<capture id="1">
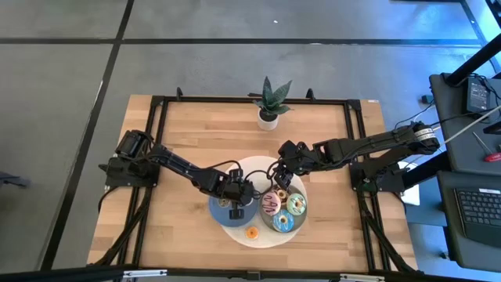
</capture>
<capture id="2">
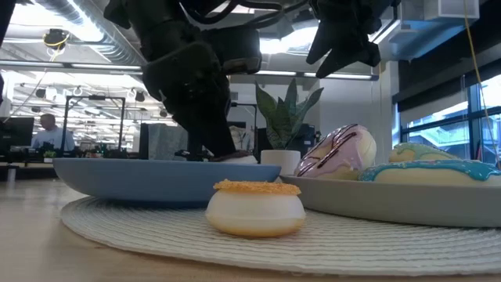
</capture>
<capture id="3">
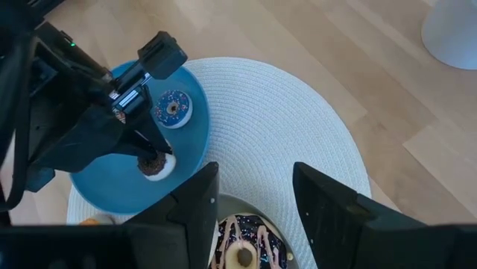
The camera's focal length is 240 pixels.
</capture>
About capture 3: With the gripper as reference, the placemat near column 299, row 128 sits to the right.
